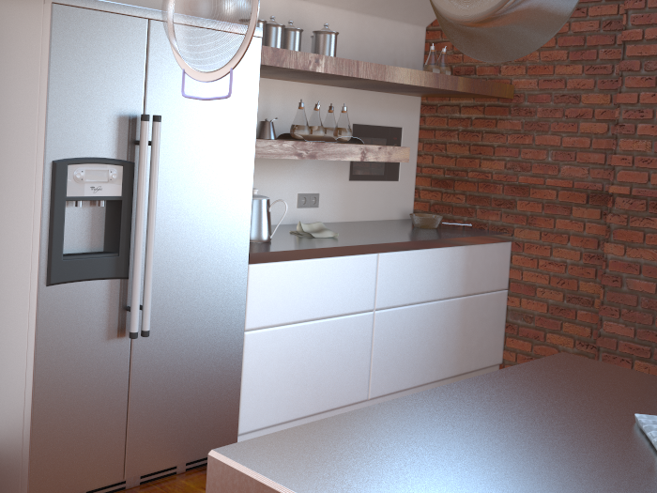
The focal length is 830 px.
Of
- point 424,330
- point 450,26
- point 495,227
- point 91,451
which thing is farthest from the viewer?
point 495,227

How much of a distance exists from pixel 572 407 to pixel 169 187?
1.85 metres

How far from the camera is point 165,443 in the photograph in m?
3.17

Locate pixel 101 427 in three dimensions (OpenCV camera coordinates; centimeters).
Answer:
(-80, 64, 295)

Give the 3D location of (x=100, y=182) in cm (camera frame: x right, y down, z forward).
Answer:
(-78, -22, 278)

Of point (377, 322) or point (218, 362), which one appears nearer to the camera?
point (218, 362)

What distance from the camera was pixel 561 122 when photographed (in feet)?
14.9

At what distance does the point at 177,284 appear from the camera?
3.10m

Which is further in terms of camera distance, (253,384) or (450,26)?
(253,384)

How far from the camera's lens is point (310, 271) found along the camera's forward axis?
3.62 m

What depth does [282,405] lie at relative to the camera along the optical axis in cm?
361

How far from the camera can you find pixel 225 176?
126 inches

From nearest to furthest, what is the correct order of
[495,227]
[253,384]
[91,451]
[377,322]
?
[91,451]
[253,384]
[377,322]
[495,227]

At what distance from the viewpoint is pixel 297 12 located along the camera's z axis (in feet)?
14.1

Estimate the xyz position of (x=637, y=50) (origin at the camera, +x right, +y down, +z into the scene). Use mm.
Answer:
(1523, -968, 4071)

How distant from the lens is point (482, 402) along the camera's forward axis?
1.53 meters

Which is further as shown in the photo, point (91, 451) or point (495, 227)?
point (495, 227)

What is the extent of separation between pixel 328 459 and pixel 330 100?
11.6ft

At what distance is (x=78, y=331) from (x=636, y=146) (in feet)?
9.22

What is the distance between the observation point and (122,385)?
2987 mm

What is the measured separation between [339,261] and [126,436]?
1223mm

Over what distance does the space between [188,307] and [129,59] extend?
96cm

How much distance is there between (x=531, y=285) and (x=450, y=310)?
588 millimetres
